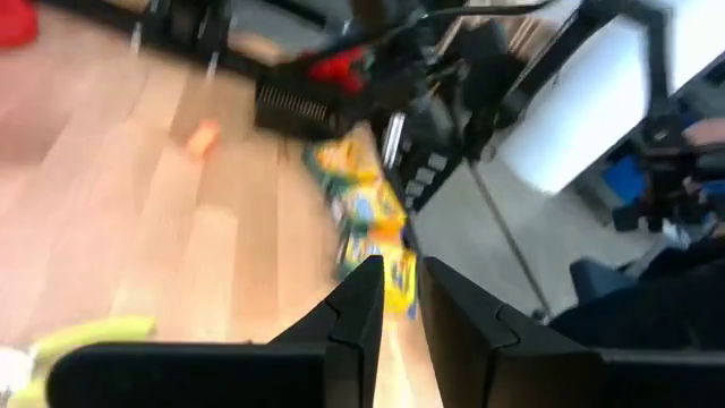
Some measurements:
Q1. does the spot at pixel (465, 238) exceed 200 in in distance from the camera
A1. Nope

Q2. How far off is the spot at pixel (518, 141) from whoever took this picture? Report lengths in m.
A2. About 3.442 m

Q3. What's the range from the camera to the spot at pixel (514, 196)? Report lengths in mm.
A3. About 3062 mm

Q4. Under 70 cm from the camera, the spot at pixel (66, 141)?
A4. Yep

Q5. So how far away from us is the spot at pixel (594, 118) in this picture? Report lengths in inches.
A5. About 117.2 in

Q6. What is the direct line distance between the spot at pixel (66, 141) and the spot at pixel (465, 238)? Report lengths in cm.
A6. About 209.9 cm

